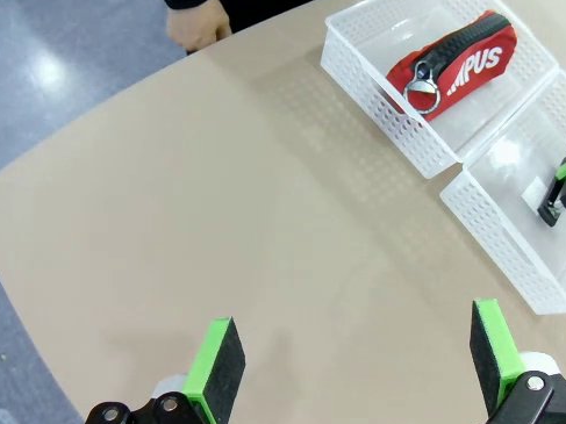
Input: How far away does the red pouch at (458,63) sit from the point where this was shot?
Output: 42.7 cm.
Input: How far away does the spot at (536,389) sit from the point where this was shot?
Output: 7.6 cm.
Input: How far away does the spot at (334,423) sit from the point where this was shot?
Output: 36.3 cm.
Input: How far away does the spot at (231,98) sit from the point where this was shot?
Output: 45.8 cm.
